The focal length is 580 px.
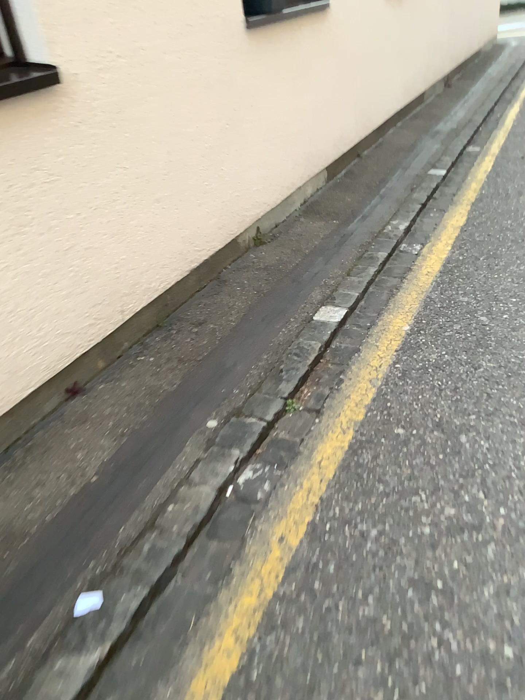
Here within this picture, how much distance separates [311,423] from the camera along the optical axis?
1977mm

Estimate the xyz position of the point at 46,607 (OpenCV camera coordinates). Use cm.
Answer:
(-52, 64, 140)

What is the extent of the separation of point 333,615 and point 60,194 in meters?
1.53

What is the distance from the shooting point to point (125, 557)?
1.51 meters

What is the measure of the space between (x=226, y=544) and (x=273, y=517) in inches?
5.9

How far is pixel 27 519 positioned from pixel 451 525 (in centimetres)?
117

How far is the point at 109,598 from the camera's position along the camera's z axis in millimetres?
1406

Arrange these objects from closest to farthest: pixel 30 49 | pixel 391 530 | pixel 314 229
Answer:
pixel 391 530
pixel 30 49
pixel 314 229

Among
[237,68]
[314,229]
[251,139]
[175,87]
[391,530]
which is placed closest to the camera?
[391,530]

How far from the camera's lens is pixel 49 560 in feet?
5.00

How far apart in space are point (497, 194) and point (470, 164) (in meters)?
0.79

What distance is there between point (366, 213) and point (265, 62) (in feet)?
3.50

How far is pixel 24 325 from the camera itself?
189 cm

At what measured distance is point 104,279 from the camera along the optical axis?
7.27ft

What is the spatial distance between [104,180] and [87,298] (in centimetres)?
44

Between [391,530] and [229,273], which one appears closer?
[391,530]

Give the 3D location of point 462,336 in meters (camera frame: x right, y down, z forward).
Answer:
(0.80, -0.02, 2.32)

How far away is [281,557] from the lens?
150 centimetres

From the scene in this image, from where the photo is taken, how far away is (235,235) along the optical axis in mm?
3121

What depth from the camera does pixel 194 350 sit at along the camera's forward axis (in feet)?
7.77

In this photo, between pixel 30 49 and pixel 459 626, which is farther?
pixel 30 49

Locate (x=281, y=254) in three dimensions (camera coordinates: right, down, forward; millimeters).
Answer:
(110, -478, 3146)

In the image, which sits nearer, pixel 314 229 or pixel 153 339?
pixel 153 339
